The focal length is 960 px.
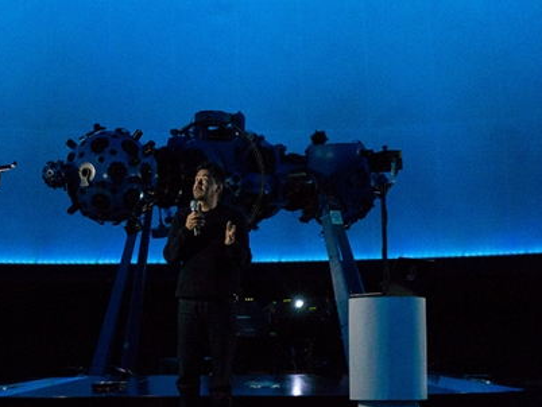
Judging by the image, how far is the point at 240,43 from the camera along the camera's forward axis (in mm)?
15395

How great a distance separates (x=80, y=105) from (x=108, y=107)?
0.45 meters

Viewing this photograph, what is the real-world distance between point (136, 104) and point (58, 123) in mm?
1284

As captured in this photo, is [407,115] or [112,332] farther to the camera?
[407,115]

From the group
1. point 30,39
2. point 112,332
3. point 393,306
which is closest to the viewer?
point 393,306

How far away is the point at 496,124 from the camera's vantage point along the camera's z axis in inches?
601

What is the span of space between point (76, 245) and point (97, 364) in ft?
21.3

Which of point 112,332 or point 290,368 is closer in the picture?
point 112,332

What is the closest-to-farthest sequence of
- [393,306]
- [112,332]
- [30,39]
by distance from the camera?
1. [393,306]
2. [112,332]
3. [30,39]

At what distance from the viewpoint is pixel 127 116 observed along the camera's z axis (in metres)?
15.4

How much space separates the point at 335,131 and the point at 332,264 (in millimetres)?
5980

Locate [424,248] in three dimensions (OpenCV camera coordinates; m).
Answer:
(2.52, 0.75, 16.02)

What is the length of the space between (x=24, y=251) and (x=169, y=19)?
4.43 meters

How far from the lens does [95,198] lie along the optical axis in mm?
9105

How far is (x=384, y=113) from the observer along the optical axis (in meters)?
15.5

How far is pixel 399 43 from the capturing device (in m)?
15.3

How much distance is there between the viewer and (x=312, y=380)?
33.2ft

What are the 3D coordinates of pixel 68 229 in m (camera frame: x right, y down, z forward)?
(-3.36, 0.44, 15.82)

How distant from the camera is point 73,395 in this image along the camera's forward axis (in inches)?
307

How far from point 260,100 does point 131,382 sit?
7.23 m

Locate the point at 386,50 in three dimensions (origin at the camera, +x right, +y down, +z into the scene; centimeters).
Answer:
(181, -240, 1535)

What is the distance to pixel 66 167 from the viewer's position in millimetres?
9319

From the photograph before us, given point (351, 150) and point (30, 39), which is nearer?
point (351, 150)
